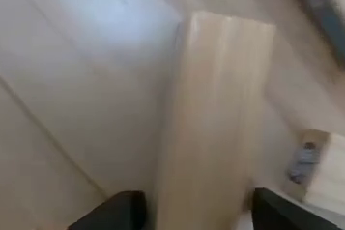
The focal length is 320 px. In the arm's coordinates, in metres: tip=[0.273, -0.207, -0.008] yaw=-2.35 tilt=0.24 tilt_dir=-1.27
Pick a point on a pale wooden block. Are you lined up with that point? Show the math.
Pale wooden block: pixel (218, 120)
Spot straight below the gripper: (191, 205)
Offset right in the picture ≈ 0.005 m
Offset up in the picture ≈ 0.030 m
Picture right, in the arm's axes = (cos(yaw), sin(yaw)) = (cos(-2.35), sin(-2.35)) = (-0.703, -0.711)
Picture up, in the arm's axes = (-sin(yaw), cos(yaw)) = (0.711, -0.703)
Move = offset right × picture right + offset up × picture up = 0.005 × (-0.703, -0.711) + 0.030 × (0.711, -0.703) = (0.018, -0.025) m
Goal = tip + move = (0.273, -0.207) + (0.018, -0.025) = (0.291, -0.232) m
Distance to move = √(0.018² + (-0.025)²) = 0.031 m
Lined up (within 0.02 m)? 0.031 ≥ 0.02, so no
